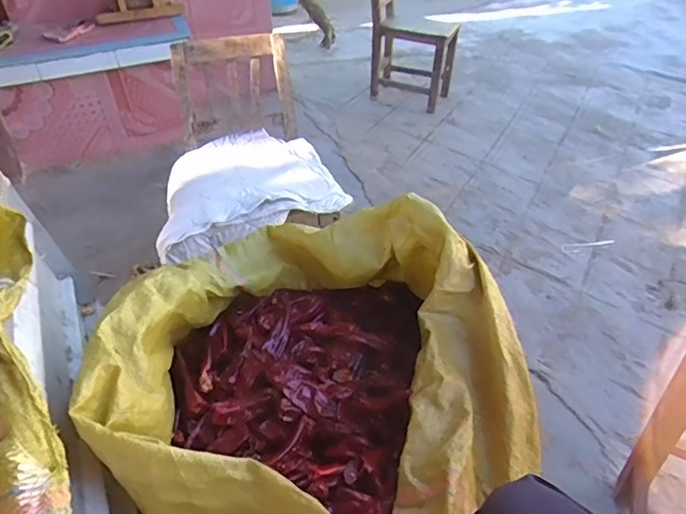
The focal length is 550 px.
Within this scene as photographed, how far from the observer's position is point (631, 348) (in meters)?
1.283

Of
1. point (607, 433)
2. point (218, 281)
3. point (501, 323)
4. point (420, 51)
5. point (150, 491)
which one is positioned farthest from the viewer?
point (420, 51)

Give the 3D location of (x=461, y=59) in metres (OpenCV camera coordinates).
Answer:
(0.519, -0.866, 2.414)

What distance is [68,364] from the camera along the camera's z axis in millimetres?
743

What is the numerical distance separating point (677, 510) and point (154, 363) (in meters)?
0.922

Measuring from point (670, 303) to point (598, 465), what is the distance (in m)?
0.612

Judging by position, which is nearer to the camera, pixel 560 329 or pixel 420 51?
pixel 560 329

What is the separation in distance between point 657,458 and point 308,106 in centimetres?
168.2

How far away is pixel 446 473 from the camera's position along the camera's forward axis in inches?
25.83

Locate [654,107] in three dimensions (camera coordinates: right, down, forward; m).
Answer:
(1.339, -0.641, 2.363)

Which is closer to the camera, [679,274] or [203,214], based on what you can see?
[203,214]

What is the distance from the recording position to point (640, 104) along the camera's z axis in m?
2.362

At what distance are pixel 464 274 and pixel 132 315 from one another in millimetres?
458

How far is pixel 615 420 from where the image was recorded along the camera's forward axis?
1.114 meters

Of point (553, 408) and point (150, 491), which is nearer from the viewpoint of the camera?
point (150, 491)

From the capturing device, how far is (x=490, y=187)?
1.802m

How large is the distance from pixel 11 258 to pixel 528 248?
133.5 cm

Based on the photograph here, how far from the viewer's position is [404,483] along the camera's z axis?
0.679 metres

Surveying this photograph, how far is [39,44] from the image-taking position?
179.5 centimetres

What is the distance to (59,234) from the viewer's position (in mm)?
1716

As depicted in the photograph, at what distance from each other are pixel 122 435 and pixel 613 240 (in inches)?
59.97

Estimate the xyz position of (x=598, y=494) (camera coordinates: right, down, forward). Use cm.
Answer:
(46.6, 43.3, 100.3)

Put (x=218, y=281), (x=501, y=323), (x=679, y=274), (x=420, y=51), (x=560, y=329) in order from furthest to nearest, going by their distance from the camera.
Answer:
1. (x=420, y=51)
2. (x=679, y=274)
3. (x=560, y=329)
4. (x=218, y=281)
5. (x=501, y=323)
